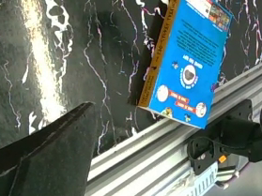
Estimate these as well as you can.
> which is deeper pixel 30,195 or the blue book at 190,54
blue book at 190,54
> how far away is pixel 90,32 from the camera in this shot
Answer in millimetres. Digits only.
432
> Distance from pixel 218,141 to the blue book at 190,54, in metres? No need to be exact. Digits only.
0.18
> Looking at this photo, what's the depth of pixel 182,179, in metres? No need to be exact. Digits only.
0.59
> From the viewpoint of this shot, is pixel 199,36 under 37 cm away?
No.
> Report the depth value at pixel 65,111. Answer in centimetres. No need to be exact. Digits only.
42
